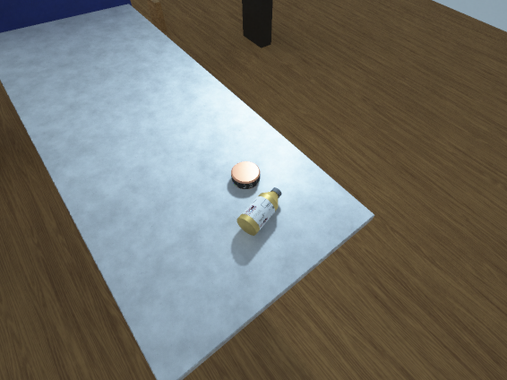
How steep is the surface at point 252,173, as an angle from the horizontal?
Around 1 degree
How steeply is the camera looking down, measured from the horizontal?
Around 53 degrees
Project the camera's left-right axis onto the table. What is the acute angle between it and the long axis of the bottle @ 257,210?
Around 53 degrees
